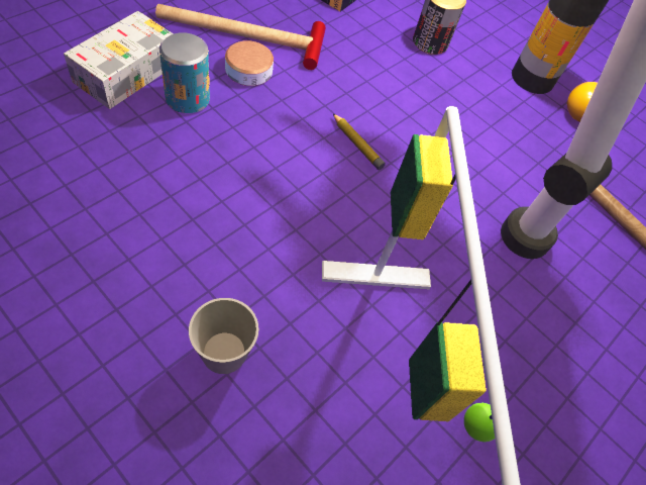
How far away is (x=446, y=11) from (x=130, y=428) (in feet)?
2.852

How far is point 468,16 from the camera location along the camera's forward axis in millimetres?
1207

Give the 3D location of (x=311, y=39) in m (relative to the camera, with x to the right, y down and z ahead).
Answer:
(-0.022, -0.378, 1.054)

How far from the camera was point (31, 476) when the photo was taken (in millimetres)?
631

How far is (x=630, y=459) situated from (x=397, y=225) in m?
0.468

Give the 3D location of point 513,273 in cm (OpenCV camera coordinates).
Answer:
(29.3, 4.7, 87.0)

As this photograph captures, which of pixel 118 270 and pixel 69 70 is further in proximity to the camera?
pixel 69 70

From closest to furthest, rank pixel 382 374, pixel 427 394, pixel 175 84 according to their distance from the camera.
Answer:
pixel 427 394 → pixel 382 374 → pixel 175 84

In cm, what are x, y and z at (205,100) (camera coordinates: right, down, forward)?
(-19.6, -23.7, 94.2)

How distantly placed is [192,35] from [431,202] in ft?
1.774

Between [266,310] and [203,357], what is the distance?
143mm

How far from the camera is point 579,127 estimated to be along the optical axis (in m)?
0.713

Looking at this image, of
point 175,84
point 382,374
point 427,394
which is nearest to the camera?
point 427,394

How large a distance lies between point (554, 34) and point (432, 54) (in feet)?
0.742

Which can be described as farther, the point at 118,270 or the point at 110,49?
the point at 110,49

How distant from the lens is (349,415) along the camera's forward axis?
2.354 feet

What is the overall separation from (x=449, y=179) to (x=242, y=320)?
32.7 cm

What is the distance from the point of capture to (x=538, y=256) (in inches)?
34.62

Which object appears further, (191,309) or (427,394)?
(191,309)

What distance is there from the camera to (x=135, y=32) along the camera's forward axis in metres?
0.944

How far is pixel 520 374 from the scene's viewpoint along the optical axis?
2.564ft

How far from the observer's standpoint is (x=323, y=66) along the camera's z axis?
105.8 cm

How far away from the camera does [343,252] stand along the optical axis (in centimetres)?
84.6
